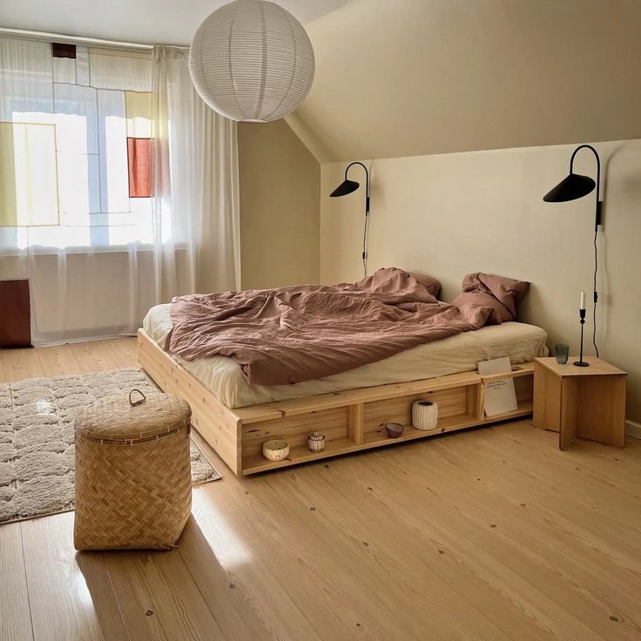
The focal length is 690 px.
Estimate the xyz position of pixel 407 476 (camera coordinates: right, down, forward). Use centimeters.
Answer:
(38, 68, 300)

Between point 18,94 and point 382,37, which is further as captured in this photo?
point 18,94

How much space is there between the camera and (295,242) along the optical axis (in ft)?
20.4

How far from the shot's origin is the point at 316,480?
296cm

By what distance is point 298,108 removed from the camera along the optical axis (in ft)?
18.5

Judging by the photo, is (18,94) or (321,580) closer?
(321,580)

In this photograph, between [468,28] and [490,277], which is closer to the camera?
[468,28]

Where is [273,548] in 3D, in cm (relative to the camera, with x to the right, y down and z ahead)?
(-16, 80, 242)

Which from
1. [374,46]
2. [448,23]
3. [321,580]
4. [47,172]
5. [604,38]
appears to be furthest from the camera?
[47,172]

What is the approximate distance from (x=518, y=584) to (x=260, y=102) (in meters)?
1.99

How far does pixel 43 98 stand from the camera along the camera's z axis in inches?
198

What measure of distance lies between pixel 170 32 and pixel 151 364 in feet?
7.90

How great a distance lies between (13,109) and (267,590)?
419 cm

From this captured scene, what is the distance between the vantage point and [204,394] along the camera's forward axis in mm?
3283

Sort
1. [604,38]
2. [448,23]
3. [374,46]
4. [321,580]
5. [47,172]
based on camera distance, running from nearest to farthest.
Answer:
[321,580] < [604,38] < [448,23] < [374,46] < [47,172]

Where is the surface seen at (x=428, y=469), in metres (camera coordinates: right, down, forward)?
(0.49, 0.67, 3.08)

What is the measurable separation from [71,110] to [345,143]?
2118 millimetres

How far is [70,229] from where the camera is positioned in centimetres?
527

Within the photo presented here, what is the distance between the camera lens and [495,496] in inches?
111

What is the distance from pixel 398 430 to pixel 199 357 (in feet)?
3.35

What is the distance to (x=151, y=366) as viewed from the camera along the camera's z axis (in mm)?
4367

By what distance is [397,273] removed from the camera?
16.0ft

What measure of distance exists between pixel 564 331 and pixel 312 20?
2485mm
